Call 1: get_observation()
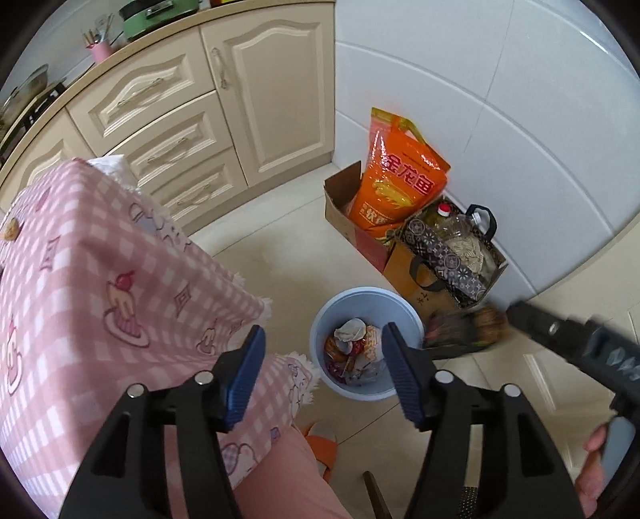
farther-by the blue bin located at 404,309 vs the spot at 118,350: 44.4 centimeters
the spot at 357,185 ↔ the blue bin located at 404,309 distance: 54.1 centimeters
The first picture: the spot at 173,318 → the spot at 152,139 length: 64.6 centimeters
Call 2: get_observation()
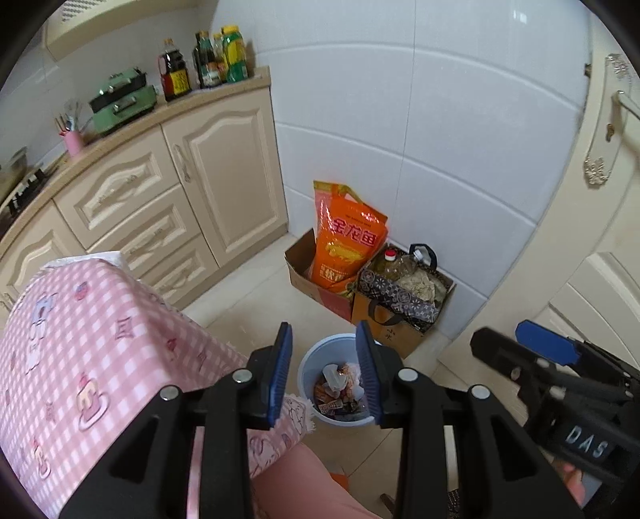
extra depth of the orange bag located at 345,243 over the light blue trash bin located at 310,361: 21.6 centimeters
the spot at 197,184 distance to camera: 74.2 centimeters
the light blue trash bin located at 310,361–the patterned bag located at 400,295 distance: 30.7 centimeters
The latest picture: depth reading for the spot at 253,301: 102.3 centimeters
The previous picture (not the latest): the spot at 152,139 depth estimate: 51.9 centimeters
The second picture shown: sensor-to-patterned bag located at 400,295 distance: 66.9 centimeters
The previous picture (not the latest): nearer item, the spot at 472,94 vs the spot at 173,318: The spot at 173,318
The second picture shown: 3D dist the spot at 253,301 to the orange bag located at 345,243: 47.4 centimeters
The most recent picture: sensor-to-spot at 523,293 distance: 41.6 centimeters
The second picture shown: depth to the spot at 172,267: 83.0 centimeters
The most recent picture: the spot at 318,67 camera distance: 53.9 centimeters
